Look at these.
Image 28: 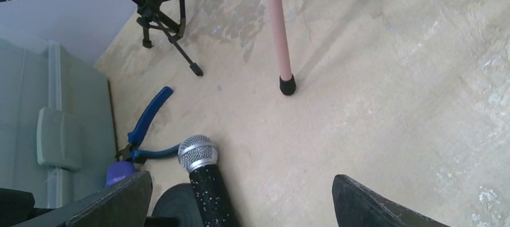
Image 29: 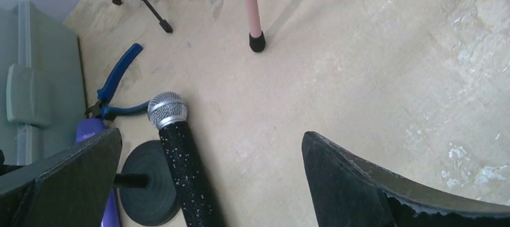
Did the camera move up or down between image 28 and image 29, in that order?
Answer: down
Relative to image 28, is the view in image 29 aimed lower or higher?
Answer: lower
